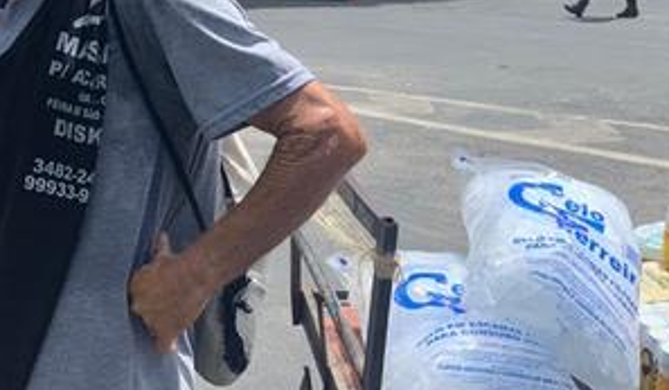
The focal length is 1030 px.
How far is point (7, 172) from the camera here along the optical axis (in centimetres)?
165

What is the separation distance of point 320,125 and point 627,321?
103 cm

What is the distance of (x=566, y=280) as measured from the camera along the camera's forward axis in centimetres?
216

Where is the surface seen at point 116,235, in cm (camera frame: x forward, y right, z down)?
(161, -32, 6)

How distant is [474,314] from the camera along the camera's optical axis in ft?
7.38

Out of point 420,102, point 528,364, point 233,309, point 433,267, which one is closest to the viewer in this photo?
point 233,309

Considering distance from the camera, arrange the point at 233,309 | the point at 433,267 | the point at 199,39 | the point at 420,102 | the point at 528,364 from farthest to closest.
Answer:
the point at 420,102
the point at 433,267
the point at 528,364
the point at 233,309
the point at 199,39

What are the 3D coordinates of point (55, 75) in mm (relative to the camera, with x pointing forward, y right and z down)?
(1589, -412, -179)

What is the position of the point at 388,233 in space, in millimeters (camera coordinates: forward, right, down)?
(1826, 96, 67)

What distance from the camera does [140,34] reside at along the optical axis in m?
1.57

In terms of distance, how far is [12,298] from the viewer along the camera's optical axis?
1648 mm

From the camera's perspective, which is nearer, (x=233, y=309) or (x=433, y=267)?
(x=233, y=309)

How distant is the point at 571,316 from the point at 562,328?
3 centimetres

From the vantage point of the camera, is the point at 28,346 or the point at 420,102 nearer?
the point at 28,346

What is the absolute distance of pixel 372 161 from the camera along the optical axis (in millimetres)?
6535

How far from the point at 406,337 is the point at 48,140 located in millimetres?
987

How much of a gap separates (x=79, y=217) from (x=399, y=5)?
15069 mm

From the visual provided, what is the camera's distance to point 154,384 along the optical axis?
1.67 meters

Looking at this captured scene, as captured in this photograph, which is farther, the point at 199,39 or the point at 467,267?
the point at 467,267

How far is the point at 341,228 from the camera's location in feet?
7.63

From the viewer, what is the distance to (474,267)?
7.52ft

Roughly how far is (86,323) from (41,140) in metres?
0.28

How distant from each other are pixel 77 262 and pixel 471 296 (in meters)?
0.96
